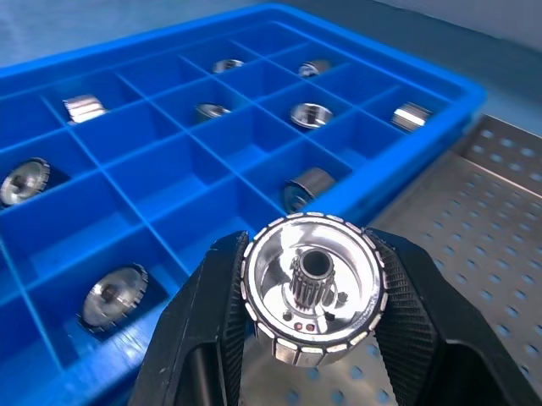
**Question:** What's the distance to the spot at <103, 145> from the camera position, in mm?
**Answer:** Measured from the camera, the spot at <103, 145> is 242mm away.

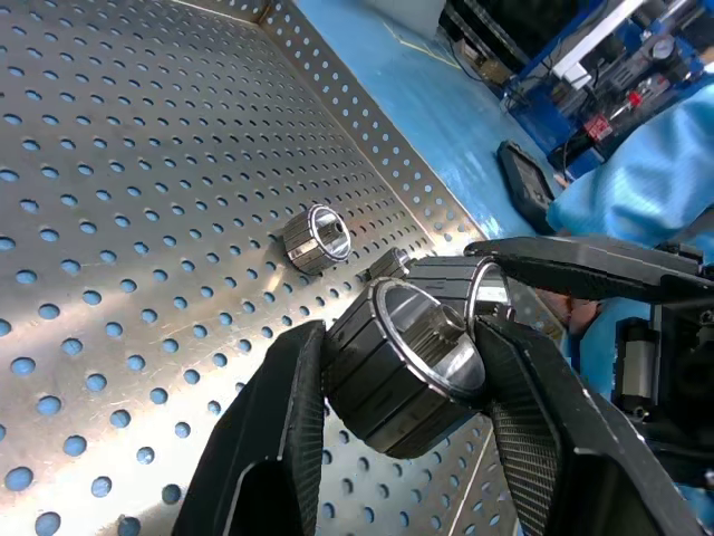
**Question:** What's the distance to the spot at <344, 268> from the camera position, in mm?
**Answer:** Measured from the camera, the spot at <344, 268> is 286mm away.

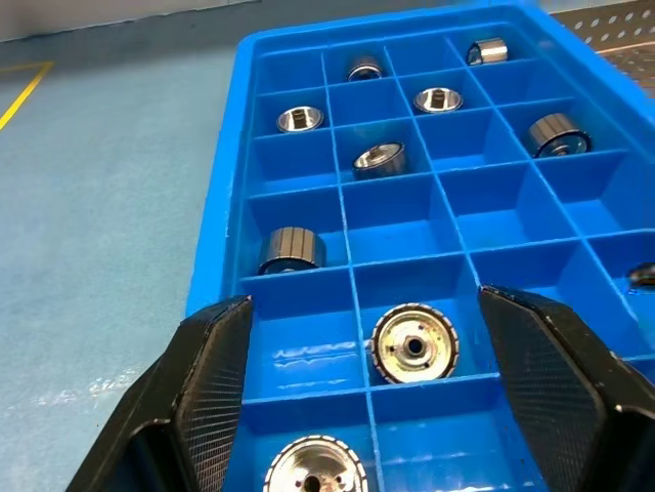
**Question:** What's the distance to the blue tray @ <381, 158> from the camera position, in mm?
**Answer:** Measured from the camera, the blue tray @ <381, 158> is 245mm away.

